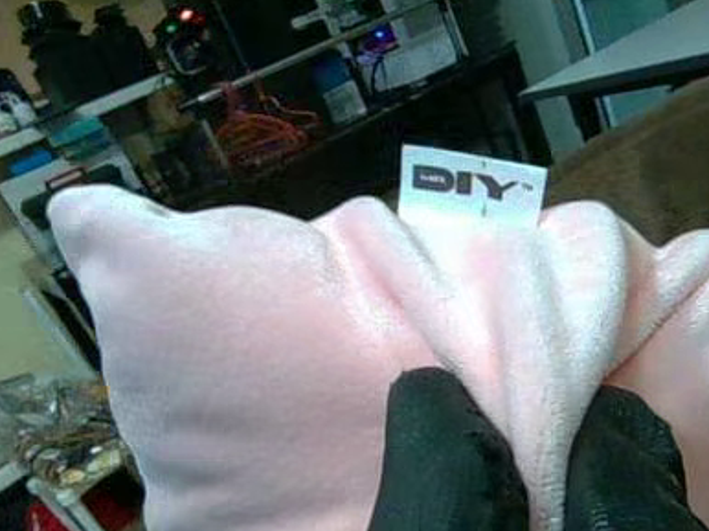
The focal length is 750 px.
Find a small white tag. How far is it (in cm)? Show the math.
Position in the image: (449, 186)
Endpoints: (402, 183), (543, 195)
Size in pixels = √((543 - 402)² + (195 - 183)²) = 142 px
Physical size ≈ 2.4 cm
Depth = focal length · physical size / size in pixels = 750 · 2.4 / 142 = 12.7 cm
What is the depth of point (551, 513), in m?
0.072
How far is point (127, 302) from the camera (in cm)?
12.2
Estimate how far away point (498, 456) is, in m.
0.071
